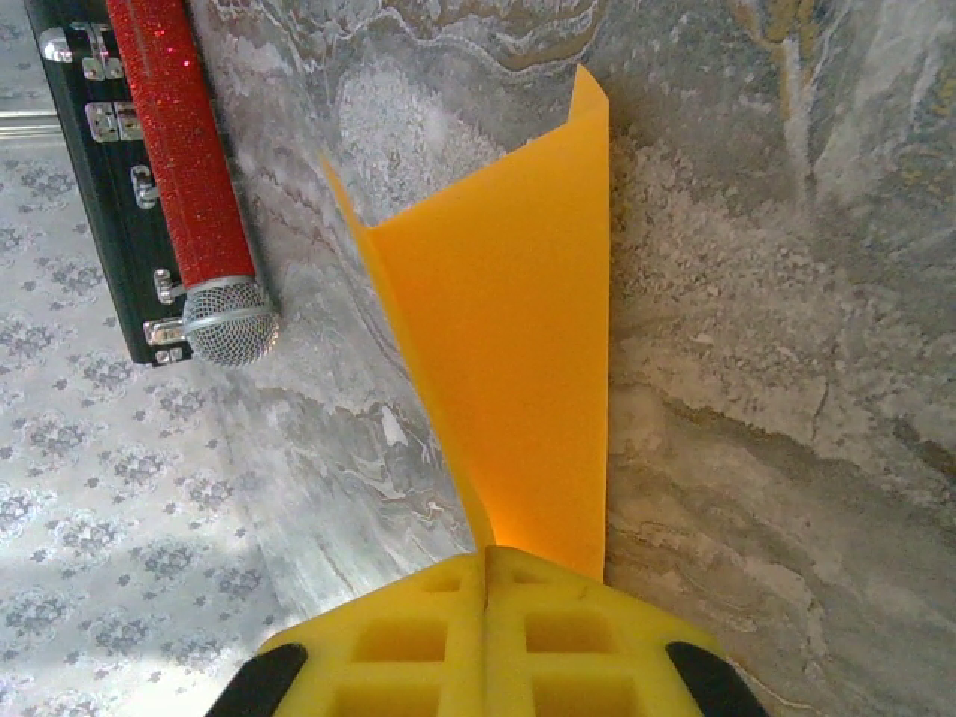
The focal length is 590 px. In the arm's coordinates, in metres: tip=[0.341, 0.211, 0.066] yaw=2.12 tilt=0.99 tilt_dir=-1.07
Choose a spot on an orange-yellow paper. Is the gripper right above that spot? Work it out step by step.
Orange-yellow paper: pixel (493, 272)
Going straight down, the gripper lands at: (689, 477)
Gap right in the picture ~ -0.046 m
Gap up in the picture ~ 0.035 m
Picture right, in the arm's axes = (cos(yaw), sin(yaw)) = (cos(2.12), sin(2.12)) = (-0.522, 0.853)
Picture up, in the arm's axes = (-sin(yaw), cos(yaw)) = (-0.853, -0.522)
Move = gap right * picture right + gap up * picture up = -0.046 * (-0.522, 0.853) + 0.035 * (-0.853, -0.522) = (-0.006, -0.058) m
Goal = tip + move = (0.341, 0.211) + (-0.006, -0.058) = (0.335, 0.153) m
Distance to move = sqrt((-0.006)**2 + (-0.058)**2) = 0.058 m
Lined up (within 0.02 m)? 0.058 >= 0.02, so no
